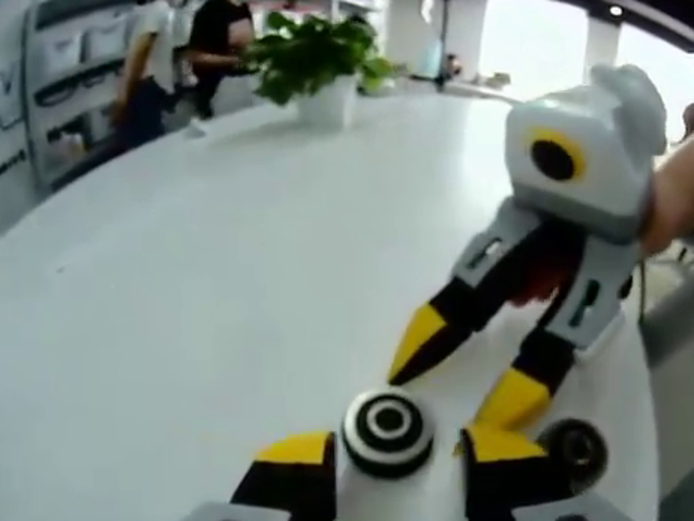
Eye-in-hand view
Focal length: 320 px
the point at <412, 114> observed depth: 90 centimetres
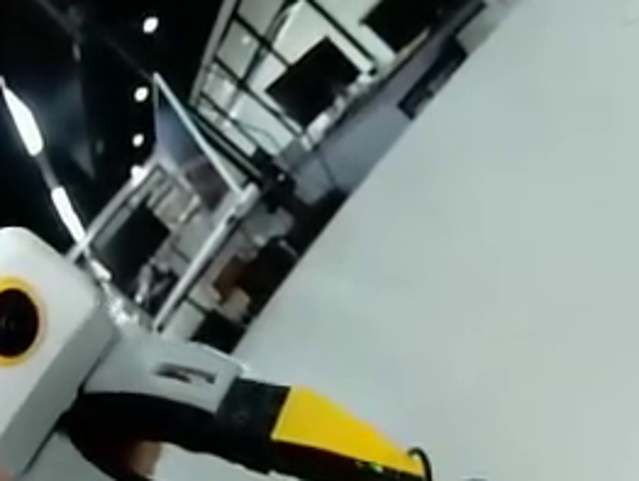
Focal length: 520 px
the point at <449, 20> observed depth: 212 centimetres
